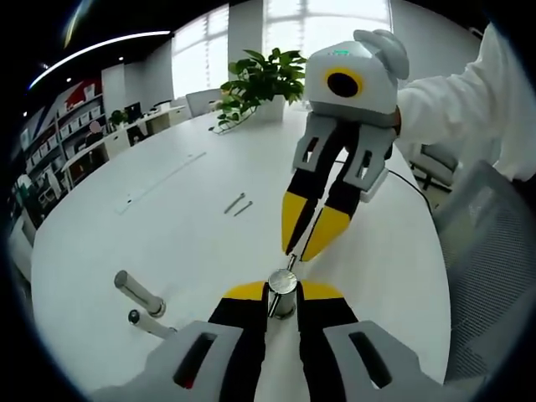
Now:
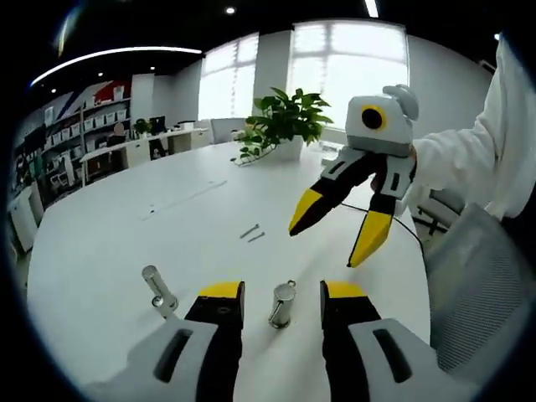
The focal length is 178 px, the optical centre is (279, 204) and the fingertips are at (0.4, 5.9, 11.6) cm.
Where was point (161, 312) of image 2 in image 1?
[142, 326]
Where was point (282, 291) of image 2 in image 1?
[279, 279]
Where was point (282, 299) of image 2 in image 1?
[280, 292]
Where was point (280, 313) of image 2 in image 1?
[280, 305]
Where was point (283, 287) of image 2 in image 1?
[280, 275]
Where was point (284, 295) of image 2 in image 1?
[282, 285]
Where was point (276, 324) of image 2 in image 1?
[279, 315]
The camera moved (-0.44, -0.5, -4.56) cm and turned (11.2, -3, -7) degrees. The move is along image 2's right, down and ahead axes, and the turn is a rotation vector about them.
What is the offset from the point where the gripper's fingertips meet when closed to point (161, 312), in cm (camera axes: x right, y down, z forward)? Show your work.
Same point in image 1: (142, 326)
Lens distortion: too large to triangulate
Estimated depth ≈ 11.3 cm
Right of the camera ≈ -10.7 cm
Down from the camera ≈ 9.8 cm
Offset = (right, down, depth) - fingertips = (-10.7, 9.8, 11.3) - (0.4, 5.9, 11.6) = (-11.1, 3.9, -0.3) cm
Between the fingers? no
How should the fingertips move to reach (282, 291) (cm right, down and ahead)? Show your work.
Same point in image 1: (279, 279)
Lens distortion: too large to triangulate
Estimated depth ≈ 14.7 cm
Right of the camera ≈ 0.3 cm
Down from the camera ≈ 7.8 cm
Offset = (right, down, depth) - fingertips = (0.3, 7.8, 14.7) - (0.4, 5.9, 11.6) = (-0.1, 1.9, 3.1) cm
Between the fingers? no
